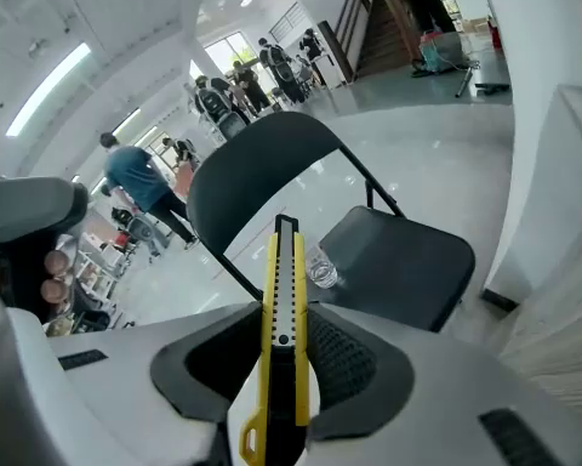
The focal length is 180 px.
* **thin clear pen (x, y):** not in frame
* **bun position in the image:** can't see any bun
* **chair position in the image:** [401, 261]
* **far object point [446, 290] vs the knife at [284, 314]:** point [446, 290]
